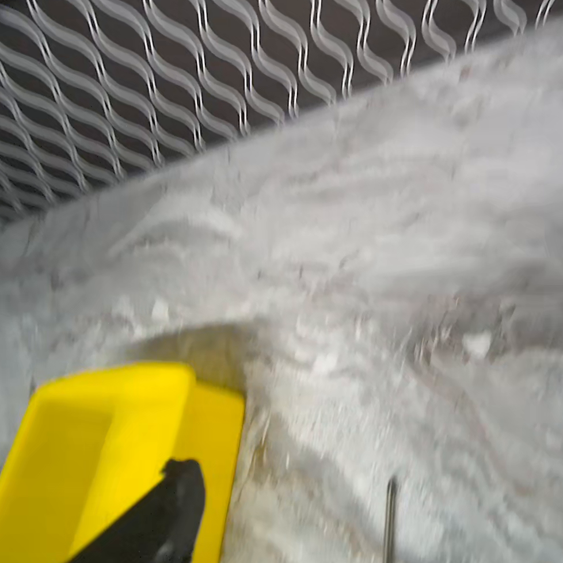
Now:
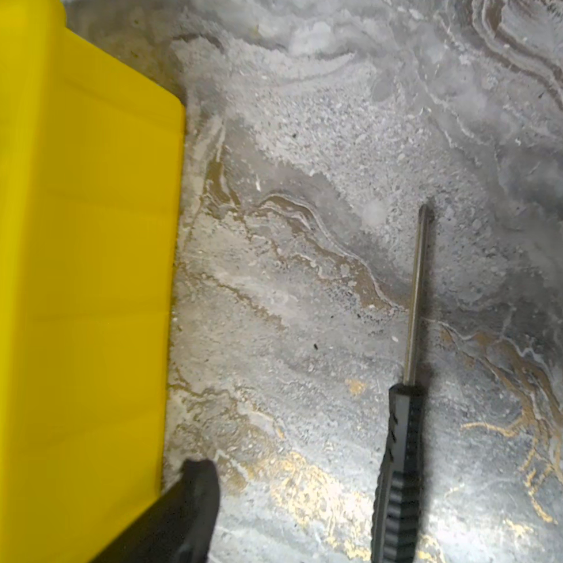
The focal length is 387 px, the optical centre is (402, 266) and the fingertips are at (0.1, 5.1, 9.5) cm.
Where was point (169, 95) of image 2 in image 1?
[237, 397]
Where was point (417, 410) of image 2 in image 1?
out of view
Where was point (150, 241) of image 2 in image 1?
[214, 505]
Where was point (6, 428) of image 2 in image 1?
out of view
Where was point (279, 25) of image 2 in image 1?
[307, 354]
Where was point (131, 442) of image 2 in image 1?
out of view
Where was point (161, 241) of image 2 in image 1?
[220, 504]
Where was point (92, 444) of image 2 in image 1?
out of view
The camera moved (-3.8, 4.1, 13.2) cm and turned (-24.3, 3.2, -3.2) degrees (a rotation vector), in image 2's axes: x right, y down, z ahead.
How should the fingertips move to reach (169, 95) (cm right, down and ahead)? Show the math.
In image 1: (237, 397)
Lens distortion: small, but non-square pixels can throw off triangulation
Depth by eye ≈ 20.6 cm
Right of the camera ≈ -12.4 cm
Down from the camera ≈ -8.5 cm
Offset = (right, down, depth) - fingertips = (-12.4, -8.5, 20.6) - (0.1, 5.1, 9.5) = (-12.5, -13.6, 11.1) cm
Between the fingers? no
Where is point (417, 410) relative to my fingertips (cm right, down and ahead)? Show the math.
In image 1: out of view, so can't triangulate
Depth by eye ≈ 15.5 cm
Right of the camera ≈ 0.6 cm
Down from the camera ≈ 5.4 cm
Offset = (right, down, depth) - fingertips = (0.6, 5.4, 15.5) - (0.1, 5.1, 9.5) = (0.5, 0.3, 6.0) cm
Between the fingers? no
